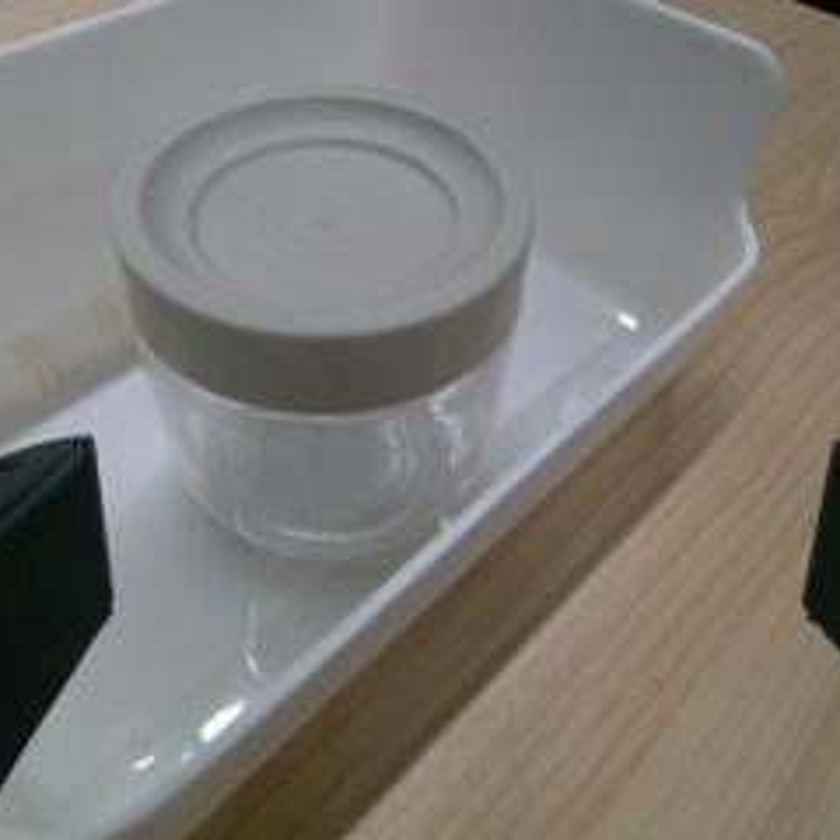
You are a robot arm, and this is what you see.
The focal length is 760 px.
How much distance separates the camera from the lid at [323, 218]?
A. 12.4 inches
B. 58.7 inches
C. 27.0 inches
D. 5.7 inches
D. 5.7 inches
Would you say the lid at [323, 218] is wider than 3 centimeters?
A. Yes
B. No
A. Yes
